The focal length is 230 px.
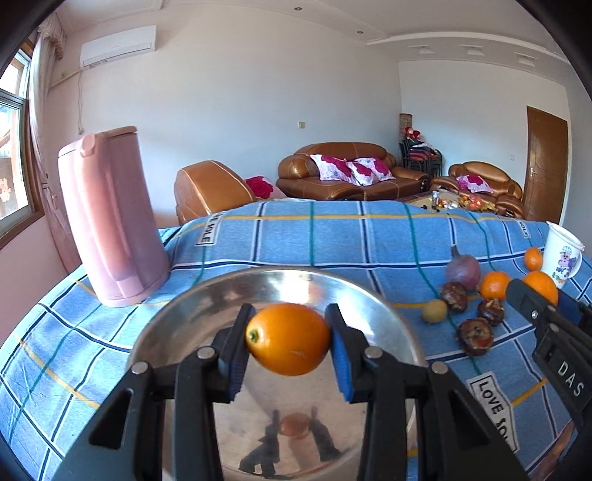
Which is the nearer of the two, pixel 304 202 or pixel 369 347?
pixel 369 347

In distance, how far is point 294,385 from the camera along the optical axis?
0.16m

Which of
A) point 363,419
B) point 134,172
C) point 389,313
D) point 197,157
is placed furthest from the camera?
point 197,157

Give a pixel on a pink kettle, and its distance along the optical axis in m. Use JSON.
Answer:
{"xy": [111, 218], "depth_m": 0.165}

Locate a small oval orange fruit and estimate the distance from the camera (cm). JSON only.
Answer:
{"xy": [288, 339], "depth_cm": 8.7}

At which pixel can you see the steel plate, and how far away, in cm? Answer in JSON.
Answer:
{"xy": [385, 318], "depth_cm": 18.0}

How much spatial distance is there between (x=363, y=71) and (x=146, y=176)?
11.625 feet

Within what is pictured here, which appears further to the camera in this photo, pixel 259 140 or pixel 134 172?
pixel 259 140

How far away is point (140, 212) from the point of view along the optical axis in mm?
246

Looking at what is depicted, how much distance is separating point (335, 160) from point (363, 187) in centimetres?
42.8

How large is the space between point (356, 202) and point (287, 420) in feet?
1.03

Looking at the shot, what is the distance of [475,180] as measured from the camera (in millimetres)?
2303

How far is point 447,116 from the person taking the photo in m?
2.75

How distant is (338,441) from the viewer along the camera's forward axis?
0.373 ft

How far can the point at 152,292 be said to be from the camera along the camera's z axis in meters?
0.28

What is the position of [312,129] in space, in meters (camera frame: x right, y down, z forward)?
(0.298, -1.613, 2.639)

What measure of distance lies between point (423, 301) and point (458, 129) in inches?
171.25

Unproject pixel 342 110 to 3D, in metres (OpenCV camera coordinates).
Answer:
(0.774, -2.085, 2.762)

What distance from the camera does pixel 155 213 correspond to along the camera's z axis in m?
2.00

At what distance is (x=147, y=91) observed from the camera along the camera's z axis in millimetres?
1450
